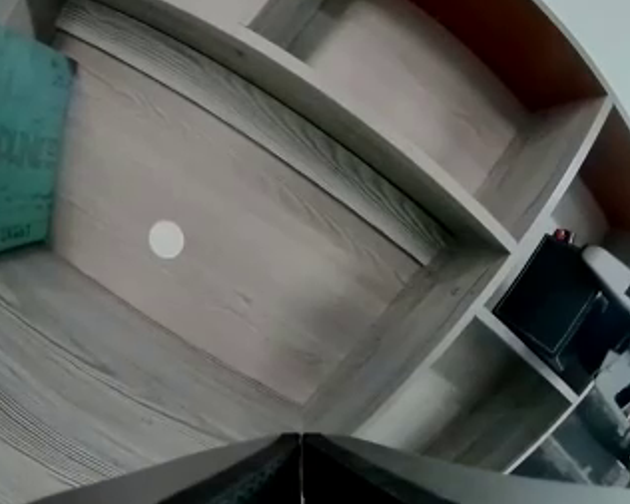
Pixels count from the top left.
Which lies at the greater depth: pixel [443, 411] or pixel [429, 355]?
Pixel [443, 411].
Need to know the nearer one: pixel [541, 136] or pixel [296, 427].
Pixel [541, 136].
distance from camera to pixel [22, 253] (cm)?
Approximately 29.9 centimetres.
